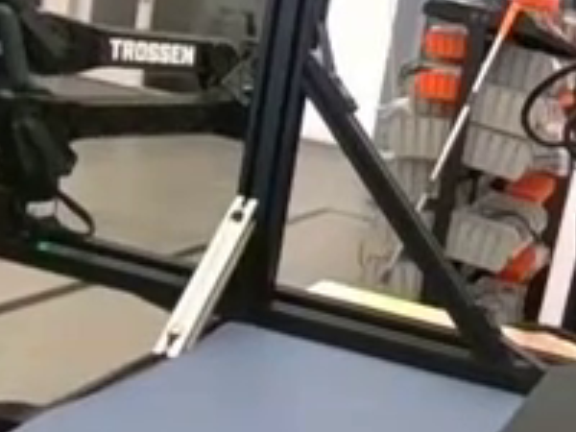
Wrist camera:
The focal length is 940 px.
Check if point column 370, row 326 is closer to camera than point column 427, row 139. yes
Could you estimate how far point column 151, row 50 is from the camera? around 89.2 centimeters
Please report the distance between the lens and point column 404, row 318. around 80.6 centimeters
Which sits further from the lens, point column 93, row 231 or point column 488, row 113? point column 488, row 113
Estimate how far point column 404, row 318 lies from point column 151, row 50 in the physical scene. around 33.5 centimeters
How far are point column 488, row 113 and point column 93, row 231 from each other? around 168.3 centimeters
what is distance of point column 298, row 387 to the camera around 69.0 centimeters
